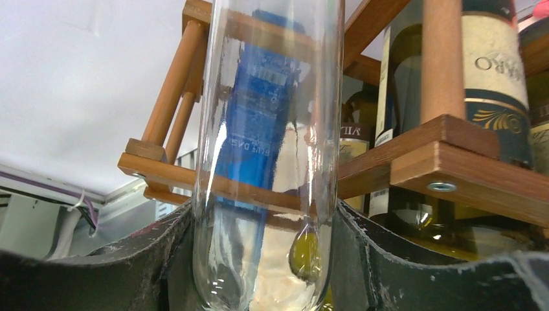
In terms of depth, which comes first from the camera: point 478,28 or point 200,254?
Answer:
Point 200,254.
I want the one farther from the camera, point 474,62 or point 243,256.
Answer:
Point 474,62.
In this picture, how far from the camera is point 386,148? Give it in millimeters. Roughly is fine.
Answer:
98mm.
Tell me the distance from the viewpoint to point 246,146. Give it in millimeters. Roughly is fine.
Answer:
101mm.
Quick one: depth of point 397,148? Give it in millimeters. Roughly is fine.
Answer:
92mm.
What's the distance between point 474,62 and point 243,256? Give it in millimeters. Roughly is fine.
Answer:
137mm.
